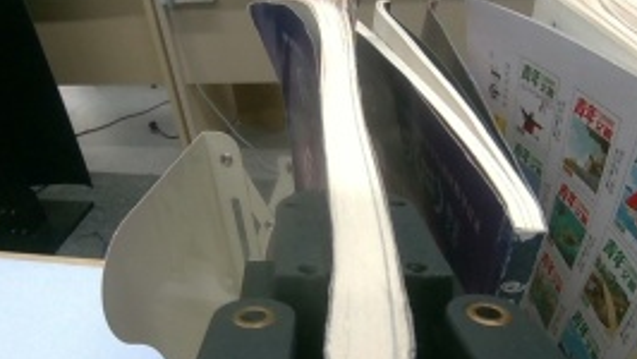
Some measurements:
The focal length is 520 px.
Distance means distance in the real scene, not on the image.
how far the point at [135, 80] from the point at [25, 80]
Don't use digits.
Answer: forty centimetres
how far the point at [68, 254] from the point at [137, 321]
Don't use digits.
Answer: one hundred forty centimetres
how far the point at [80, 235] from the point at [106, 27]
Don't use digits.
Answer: sixty-six centimetres
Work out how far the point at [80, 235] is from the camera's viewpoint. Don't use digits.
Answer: one hundred fifty-nine centimetres
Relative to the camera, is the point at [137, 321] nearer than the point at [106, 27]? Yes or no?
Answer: yes
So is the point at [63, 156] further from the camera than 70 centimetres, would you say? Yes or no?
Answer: yes
